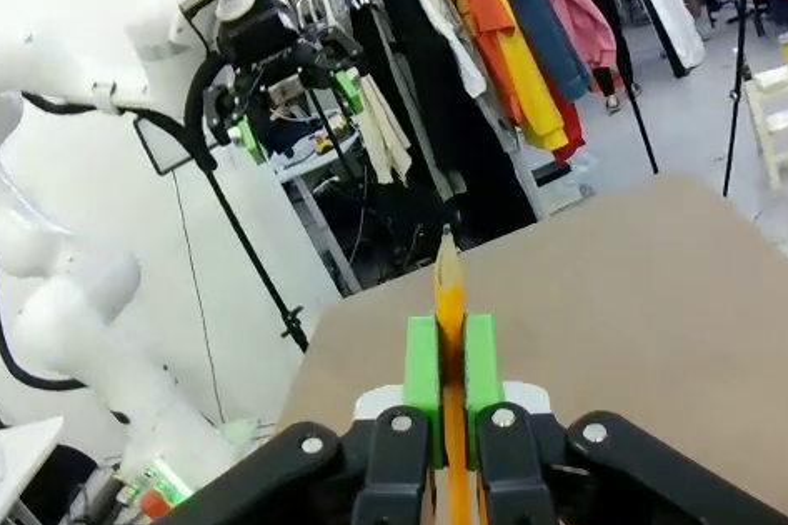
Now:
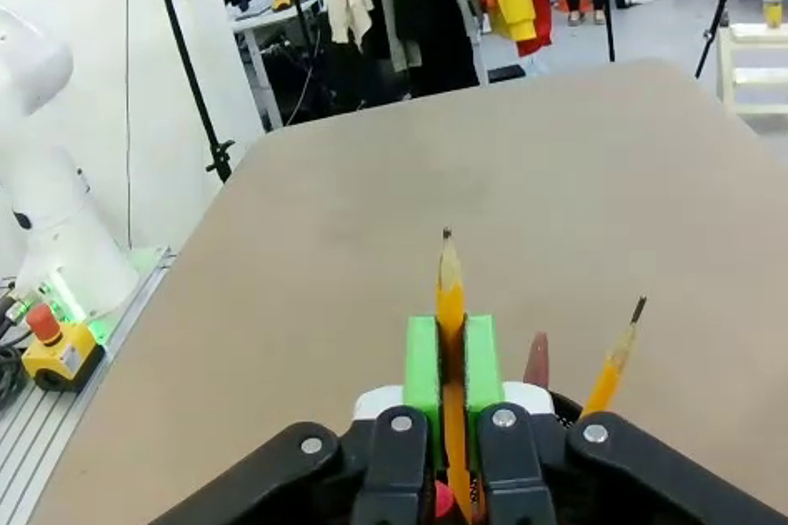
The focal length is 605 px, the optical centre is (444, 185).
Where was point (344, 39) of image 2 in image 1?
[388, 179]
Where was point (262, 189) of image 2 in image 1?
[335, 366]
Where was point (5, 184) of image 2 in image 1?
[96, 385]
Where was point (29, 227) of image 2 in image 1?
[127, 422]
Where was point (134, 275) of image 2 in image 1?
[230, 448]
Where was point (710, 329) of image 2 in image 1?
[732, 450]
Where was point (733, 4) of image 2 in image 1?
[754, 48]
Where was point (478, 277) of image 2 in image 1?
hidden
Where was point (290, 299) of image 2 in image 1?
hidden
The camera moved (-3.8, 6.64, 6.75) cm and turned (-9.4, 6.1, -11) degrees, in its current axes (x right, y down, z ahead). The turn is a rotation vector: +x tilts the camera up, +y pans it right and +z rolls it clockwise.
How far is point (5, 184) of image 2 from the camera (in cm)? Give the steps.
Same point in image 1: (96, 385)
Lens distortion: too large to triangulate
Estimated depth: about 63.8 cm
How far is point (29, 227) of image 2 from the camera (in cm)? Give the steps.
Same point in image 1: (127, 422)
Lens distortion: too large to triangulate
Estimated depth: about 67.5 cm
